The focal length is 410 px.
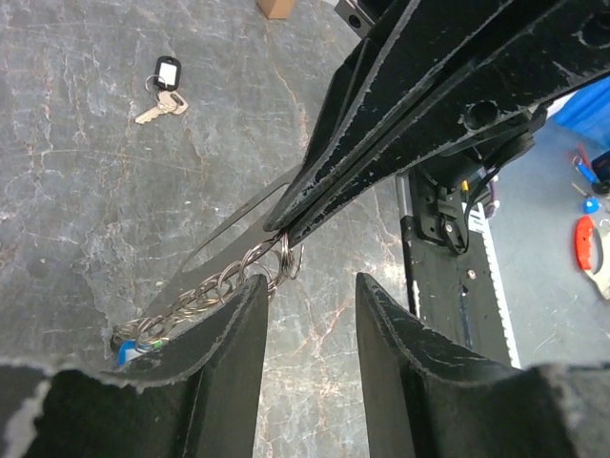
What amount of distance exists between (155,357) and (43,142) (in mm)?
295

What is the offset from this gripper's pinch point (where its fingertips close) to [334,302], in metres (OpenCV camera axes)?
(0.023, 0.044, 0.204)

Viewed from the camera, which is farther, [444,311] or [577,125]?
[577,125]

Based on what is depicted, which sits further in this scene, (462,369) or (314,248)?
(314,248)

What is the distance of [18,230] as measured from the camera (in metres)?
0.273

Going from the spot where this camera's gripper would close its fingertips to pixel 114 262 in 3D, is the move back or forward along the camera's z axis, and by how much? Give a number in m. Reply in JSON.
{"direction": "forward", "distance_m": 0.141}

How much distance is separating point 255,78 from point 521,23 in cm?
37.7

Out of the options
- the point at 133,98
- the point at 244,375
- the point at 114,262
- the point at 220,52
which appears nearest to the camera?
the point at 244,375

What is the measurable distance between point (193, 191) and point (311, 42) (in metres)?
0.289

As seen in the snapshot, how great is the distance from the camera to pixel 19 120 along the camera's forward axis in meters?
0.308

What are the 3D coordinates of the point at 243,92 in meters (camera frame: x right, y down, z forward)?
(-0.063, -0.141, 0.425)

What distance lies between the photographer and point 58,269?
27.3 cm

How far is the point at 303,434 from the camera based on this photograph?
0.956ft

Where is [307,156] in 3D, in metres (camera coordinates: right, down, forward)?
(0.001, -0.028, 0.159)

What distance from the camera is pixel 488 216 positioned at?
0.511m

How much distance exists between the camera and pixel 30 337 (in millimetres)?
248

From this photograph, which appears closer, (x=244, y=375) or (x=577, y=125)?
(x=244, y=375)

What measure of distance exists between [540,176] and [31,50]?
65.3 centimetres

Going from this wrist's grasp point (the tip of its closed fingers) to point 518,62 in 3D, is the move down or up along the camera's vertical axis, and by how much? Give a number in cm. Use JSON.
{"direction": "up", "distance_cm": 6.1}

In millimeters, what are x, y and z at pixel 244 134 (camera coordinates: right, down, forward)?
(-58, -91, 399)

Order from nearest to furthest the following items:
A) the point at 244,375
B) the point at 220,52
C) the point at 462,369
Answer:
the point at 462,369 → the point at 244,375 → the point at 220,52

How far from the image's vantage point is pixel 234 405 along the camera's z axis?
0.284 feet

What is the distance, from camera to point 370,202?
0.432 metres

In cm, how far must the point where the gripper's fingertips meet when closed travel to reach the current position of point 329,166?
4.3

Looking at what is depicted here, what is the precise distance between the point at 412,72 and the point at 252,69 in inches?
14.49

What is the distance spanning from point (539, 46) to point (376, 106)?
0.142 ft

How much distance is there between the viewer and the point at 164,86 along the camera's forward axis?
0.377 m
